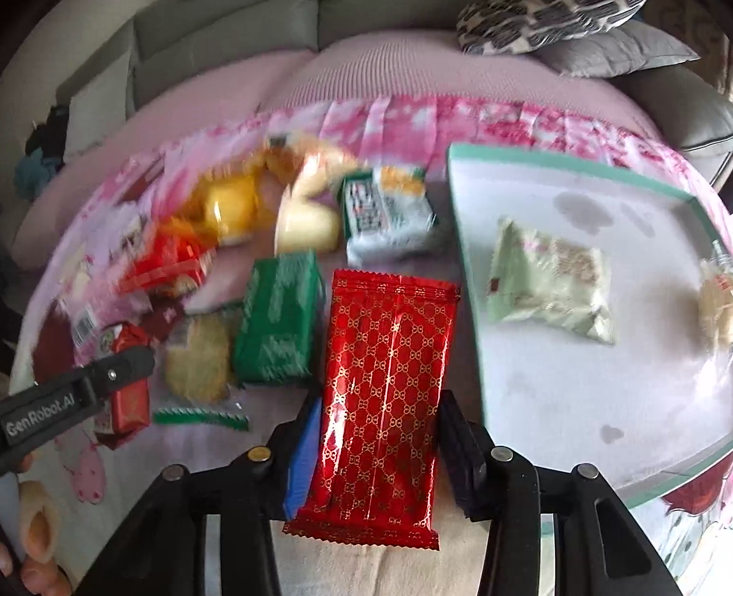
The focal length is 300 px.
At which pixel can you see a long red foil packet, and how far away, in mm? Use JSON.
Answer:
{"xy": [385, 380], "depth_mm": 108}

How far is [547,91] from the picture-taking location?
0.307m

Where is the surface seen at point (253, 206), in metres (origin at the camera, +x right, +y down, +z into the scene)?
(-0.073, -0.060, 0.178)

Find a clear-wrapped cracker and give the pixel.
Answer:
(200, 361)

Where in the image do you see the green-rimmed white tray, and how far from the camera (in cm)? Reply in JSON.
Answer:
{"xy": [468, 278], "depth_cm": 14.1}

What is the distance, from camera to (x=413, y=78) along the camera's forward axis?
34.3 centimetres

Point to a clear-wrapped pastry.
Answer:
[722, 302]

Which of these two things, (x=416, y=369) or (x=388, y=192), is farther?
(x=388, y=192)

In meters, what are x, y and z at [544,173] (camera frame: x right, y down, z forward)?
(0.140, -0.102, 0.194)

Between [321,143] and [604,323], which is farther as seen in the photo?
[321,143]

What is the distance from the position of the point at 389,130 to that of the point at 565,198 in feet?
0.573

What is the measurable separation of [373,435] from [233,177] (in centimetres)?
17.5

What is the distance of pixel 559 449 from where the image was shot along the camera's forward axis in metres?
0.112

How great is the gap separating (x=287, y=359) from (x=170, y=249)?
0.357ft

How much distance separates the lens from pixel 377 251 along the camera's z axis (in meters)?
0.168

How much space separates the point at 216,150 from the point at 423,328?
0.335 m

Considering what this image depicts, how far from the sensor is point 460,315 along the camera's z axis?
0.159 metres

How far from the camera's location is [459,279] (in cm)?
17.0

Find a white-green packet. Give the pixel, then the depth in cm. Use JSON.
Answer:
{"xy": [385, 209], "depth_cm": 17.0}

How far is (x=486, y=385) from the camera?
135 mm

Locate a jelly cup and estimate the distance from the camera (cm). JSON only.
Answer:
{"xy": [307, 224], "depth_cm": 17.4}

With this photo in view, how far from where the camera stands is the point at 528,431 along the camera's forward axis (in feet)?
0.393
